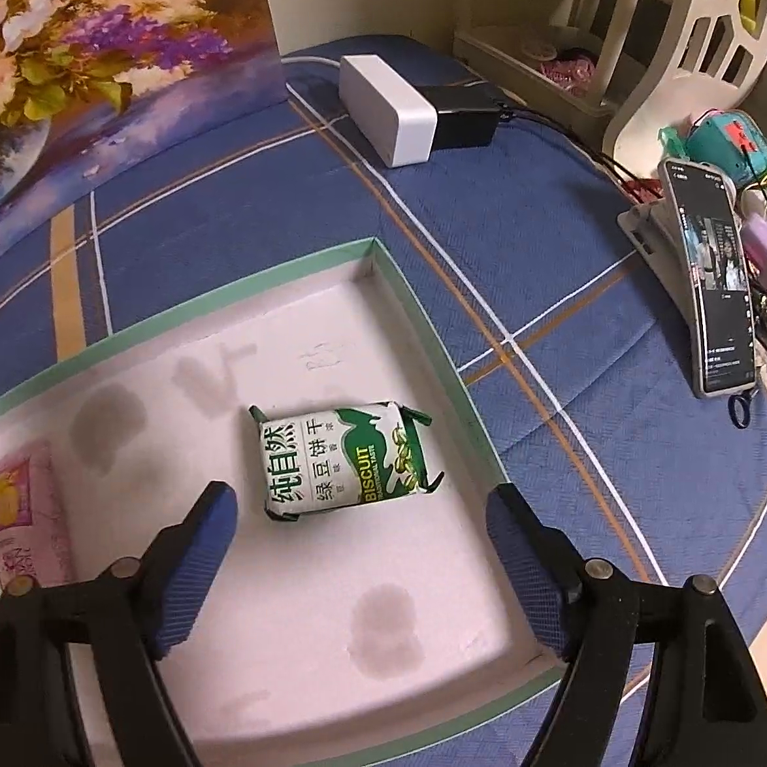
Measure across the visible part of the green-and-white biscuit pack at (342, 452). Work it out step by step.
Physical size ≈ 6.8 cm
Edge pixels: (262, 465), (422, 440)
Size in the image = √((422 - 262)² + (465 - 440)²) = 162 px
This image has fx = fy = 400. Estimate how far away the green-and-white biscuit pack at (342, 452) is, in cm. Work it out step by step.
Distance from the camera = focal length × physical size / size in the image = 400 × 6.8 / 162 = 16.8 cm
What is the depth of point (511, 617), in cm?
15.6
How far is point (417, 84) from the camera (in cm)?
30.6
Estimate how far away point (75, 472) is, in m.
0.18
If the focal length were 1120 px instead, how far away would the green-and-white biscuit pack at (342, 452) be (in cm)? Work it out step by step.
Distance from the camera = focal length × physical size / size in the image = 1120 × 6.8 / 162 = 47.0 cm
